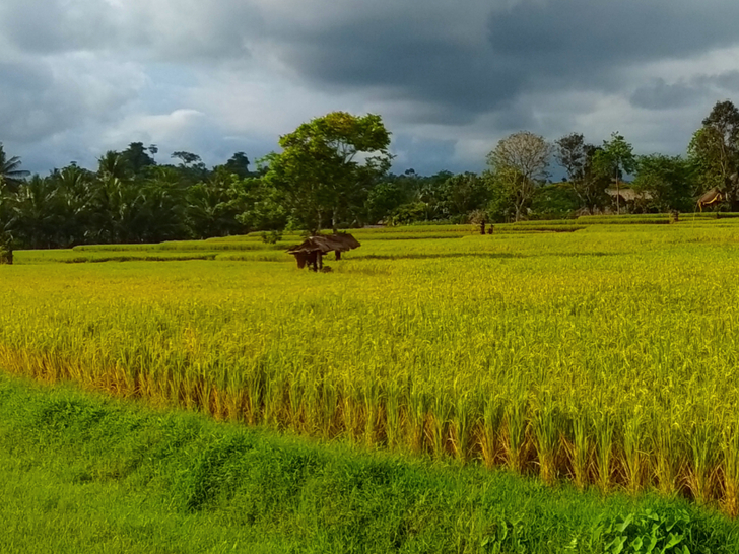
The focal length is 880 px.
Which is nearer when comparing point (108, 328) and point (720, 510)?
point (720, 510)

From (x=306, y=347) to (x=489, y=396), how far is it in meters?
3.36

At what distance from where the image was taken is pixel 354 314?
12958mm

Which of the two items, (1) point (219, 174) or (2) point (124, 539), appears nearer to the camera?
(2) point (124, 539)

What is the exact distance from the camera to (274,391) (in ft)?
27.4

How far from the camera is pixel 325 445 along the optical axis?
7.22 m

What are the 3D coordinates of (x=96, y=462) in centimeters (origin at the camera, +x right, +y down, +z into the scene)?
(-241, 164, 824)

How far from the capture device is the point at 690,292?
1422 centimetres

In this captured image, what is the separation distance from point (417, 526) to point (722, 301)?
8.62m

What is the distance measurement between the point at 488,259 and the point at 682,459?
22005mm

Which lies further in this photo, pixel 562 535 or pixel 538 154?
pixel 538 154

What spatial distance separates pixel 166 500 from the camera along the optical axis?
7187 millimetres

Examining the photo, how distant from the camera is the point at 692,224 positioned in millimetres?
47635

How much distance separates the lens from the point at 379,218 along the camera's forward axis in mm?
69067

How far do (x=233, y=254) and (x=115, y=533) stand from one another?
30.8 meters

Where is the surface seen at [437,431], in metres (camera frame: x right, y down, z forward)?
(0.53, 1.18, 6.82)

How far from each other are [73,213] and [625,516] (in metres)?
57.4

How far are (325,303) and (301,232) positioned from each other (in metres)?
32.9

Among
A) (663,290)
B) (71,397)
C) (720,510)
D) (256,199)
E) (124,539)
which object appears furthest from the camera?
(256,199)

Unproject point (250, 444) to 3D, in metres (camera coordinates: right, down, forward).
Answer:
(-0.96, 1.37, 7.46)

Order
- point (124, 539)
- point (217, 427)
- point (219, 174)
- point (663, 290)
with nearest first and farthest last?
point (124, 539)
point (217, 427)
point (663, 290)
point (219, 174)

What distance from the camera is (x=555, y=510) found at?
546 centimetres

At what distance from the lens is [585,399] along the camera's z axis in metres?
6.51
